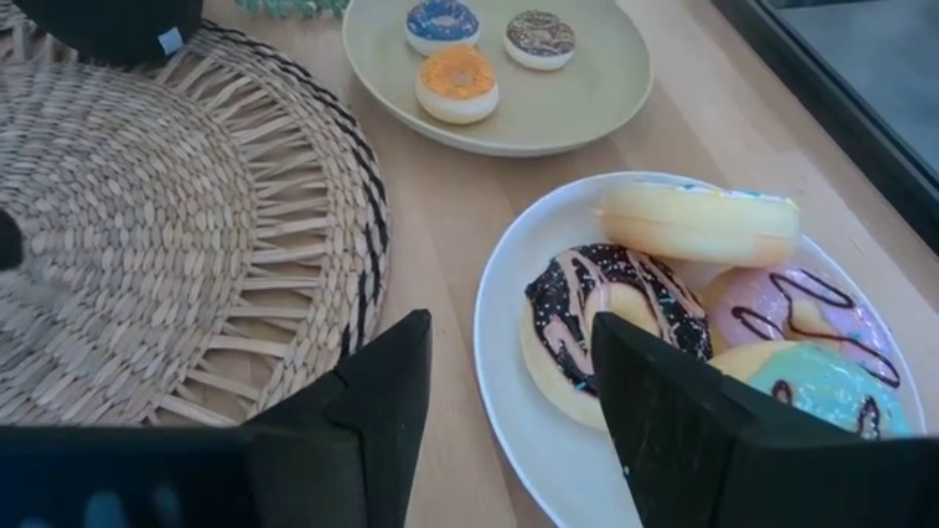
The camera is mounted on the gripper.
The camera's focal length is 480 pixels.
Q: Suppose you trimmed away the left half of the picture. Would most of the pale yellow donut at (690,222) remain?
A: yes
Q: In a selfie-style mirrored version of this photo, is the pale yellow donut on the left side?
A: yes
